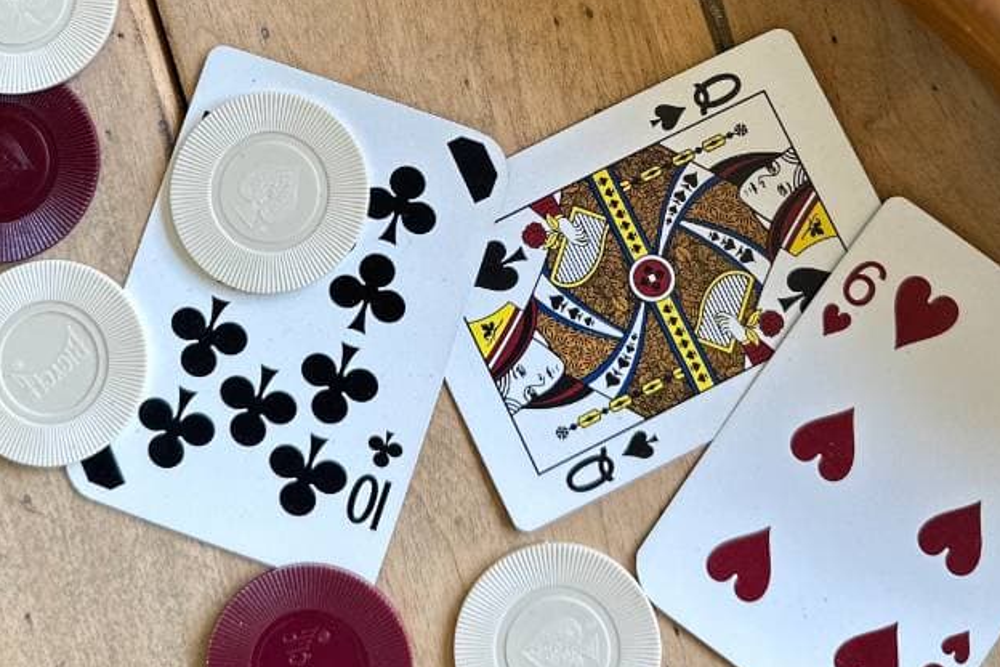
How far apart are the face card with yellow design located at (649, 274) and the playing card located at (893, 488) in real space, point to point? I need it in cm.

6.0

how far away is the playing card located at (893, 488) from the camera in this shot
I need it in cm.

46.0

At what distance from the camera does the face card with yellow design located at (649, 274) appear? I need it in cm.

46.3

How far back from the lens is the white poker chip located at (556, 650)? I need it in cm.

45.4

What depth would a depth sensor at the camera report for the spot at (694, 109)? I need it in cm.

46.6

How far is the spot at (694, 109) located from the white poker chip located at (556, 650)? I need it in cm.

10.3

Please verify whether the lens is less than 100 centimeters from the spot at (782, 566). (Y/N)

Y

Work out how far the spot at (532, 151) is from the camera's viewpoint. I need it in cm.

46.6

